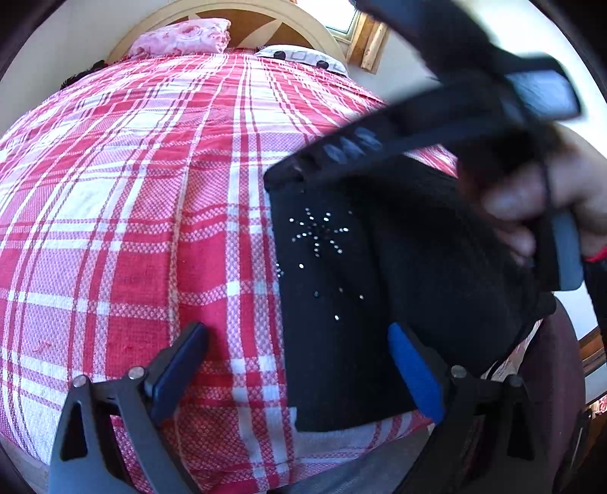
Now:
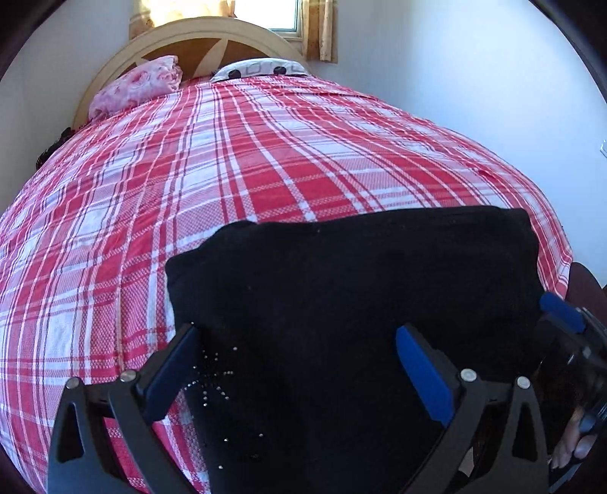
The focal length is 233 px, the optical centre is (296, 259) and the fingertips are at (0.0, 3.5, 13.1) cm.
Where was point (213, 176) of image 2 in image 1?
[284, 119]
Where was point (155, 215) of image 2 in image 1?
[229, 129]
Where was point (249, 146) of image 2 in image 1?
[310, 109]
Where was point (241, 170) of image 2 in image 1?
[312, 122]
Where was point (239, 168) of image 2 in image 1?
[310, 121]
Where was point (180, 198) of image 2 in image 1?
[254, 125]
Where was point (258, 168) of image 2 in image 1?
[327, 125]
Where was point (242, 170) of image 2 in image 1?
[312, 122]
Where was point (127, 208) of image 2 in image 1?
[189, 118]
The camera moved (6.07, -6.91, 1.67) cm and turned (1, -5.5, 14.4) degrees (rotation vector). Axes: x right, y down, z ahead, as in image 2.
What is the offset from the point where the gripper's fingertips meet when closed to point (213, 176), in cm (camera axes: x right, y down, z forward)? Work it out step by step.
Same point in image 1: (284, 119)
Lens distortion: noticeable, but triangulation still works here
With the camera's turn undone = (284, 119) rotated by (-1, 5.5, -14.4) degrees = (273, 130)
Parallax in x = 273 - 213 = 60 px
Pixels from centre = 273 - 296 = -23 px
Depth = (focal length × move right - pixels from centre × move ahead) / parallax = (233 × 6.07 - (-23) × 1.67) / 60 = (1414.31 - (-38.41)) / 60 = 1452.72 / 60 = 24.2 cm
Right of the camera ≈ -9.6 cm
Down from the camera ≈ -9.5 cm
From the fingertips = (right, down, depth) - fingertips = (-9.6, -9.5, 24.2) - (0.0, 3.5, 13.1) = (-9.6, -13.0, 11.1) cm
Would the fingertips close on that exact spot? no
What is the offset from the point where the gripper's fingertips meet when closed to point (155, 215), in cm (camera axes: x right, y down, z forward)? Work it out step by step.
Same point in image 1: (229, 129)
Lens distortion: too large to triangulate
Depth by eye ≈ 19.8 cm
Right of the camera ≈ -14.1 cm
Down from the camera ≈ -4.4 cm
From the fingertips = (right, down, depth) - fingertips = (-14.1, -4.4, 19.8) - (0.0, 3.5, 13.1) = (-14.1, -7.9, 6.7) cm
Would the fingertips close on that exact spot? no
